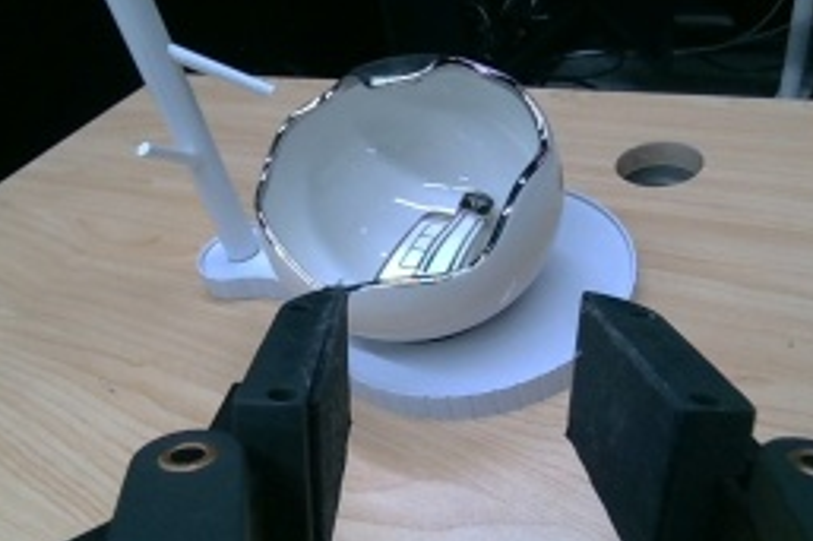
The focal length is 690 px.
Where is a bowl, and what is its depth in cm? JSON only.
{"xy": [409, 194], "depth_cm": 35.6}
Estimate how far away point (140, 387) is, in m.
0.368
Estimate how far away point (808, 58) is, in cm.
144.9
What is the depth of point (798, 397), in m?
0.274
